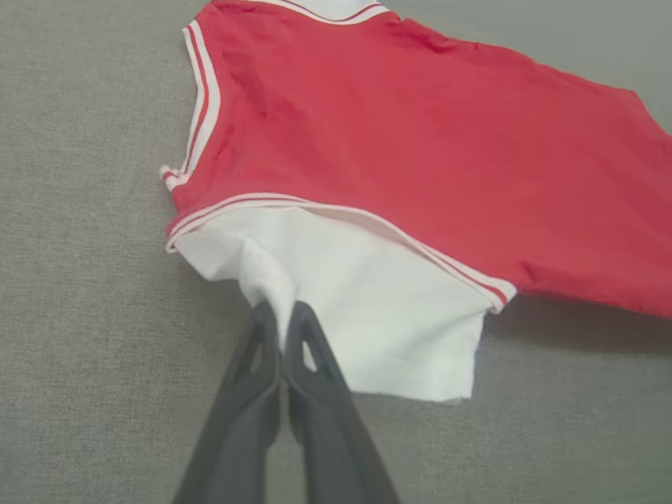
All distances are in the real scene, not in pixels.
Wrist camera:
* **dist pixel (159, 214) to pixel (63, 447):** 126 millimeters
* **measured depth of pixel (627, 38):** 813 millimeters
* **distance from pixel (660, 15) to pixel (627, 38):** 64 millimeters
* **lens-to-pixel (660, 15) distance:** 806 millimeters
